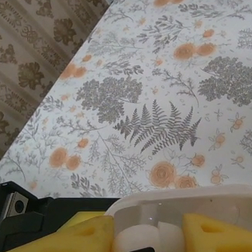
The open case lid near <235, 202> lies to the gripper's right.
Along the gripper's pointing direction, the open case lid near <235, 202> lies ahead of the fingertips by 7 millimeters.
